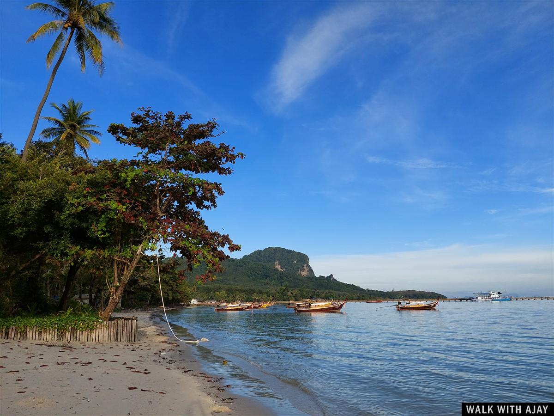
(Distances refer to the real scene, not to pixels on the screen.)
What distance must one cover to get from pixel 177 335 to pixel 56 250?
43.4 feet

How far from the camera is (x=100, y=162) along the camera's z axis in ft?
64.2

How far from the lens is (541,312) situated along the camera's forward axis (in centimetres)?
6806

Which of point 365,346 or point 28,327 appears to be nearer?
point 28,327

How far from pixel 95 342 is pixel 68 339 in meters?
1.04

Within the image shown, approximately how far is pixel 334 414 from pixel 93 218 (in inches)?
492

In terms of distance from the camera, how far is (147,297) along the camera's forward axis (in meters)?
67.9

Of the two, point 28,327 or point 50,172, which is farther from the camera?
point 50,172

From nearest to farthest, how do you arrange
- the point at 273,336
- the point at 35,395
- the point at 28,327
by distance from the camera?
1. the point at 35,395
2. the point at 28,327
3. the point at 273,336

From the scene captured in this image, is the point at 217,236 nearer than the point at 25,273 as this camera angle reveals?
Yes

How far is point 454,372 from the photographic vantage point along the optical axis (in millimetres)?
14266

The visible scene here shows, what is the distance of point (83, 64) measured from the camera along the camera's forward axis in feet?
71.2

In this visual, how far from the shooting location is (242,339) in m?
26.0

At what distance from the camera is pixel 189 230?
13602 millimetres

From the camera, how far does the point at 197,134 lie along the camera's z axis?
619 inches

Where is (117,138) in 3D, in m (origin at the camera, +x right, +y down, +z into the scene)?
(-7.56, -3.29, 15.30)

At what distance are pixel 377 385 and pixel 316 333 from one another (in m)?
21.8

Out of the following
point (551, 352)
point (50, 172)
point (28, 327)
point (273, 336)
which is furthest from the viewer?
point (273, 336)

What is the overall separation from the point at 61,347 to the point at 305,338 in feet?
64.1

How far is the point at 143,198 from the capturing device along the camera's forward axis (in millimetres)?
14867

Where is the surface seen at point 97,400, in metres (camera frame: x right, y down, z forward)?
(-3.46, 3.71, 6.22)

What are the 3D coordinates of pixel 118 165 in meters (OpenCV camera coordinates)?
(-7.01, -1.87, 14.27)

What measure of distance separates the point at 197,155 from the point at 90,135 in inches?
843
